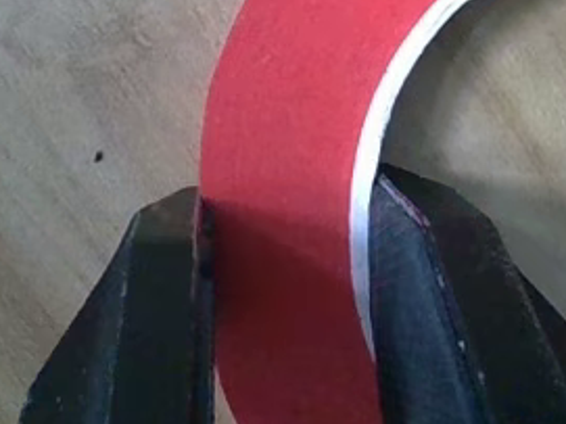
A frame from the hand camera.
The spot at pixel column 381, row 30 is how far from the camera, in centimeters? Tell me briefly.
The z-distance from the camera to the spot at pixel column 381, row 30 is 9.3 cm.
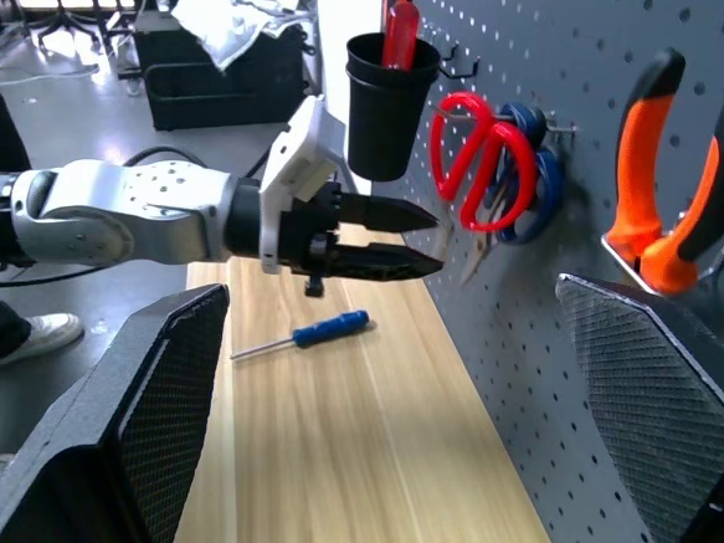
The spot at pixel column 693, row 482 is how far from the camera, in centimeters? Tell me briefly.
The z-distance from the camera to the spot at pixel column 693, row 482 is 6.7 cm.
